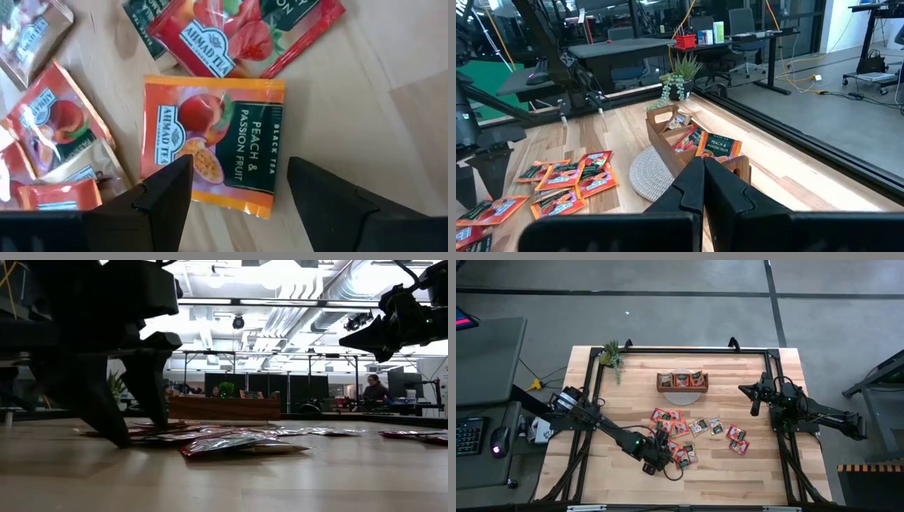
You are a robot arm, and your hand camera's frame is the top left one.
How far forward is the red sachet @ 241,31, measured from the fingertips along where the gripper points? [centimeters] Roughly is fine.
2 centimeters

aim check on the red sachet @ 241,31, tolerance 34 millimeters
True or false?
false

